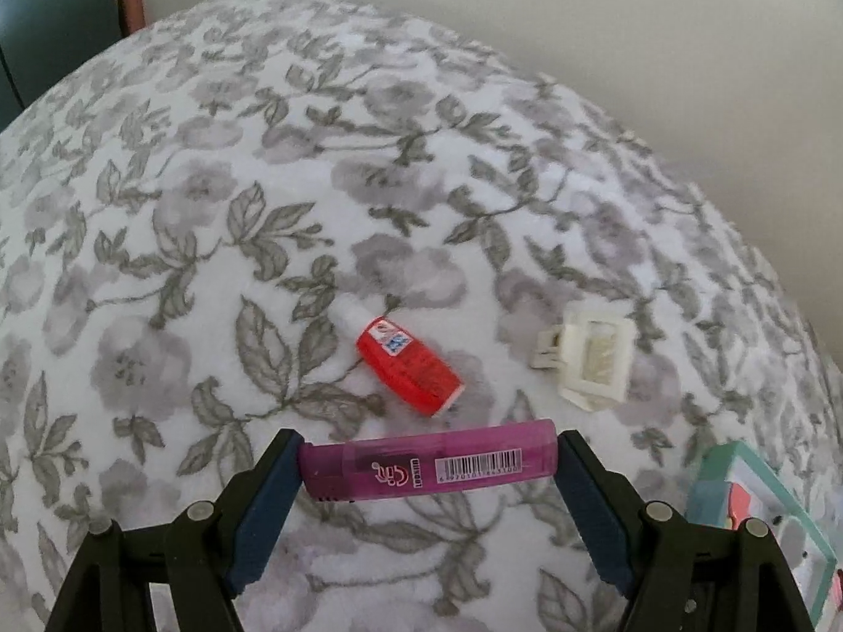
With respect to the floral cloth at column 182, row 233, the red glue bottle is positioned to the right in the frame.
If the robot picked up the floral cloth at column 182, row 233, it would carry it to the purple lighter by moving it to the right in the frame.
the floral cloth at column 182, row 233 is the destination; in depth from the camera, the purple lighter goes farther
Vertical direction of the red glue bottle from the floral cloth at column 182, row 233 in the frame: down
The red glue bottle is the target; the vertical direction the purple lighter needs to travel in the image is up.
Pushing the red glue bottle to the purple lighter moves it, in depth from the camera, closer
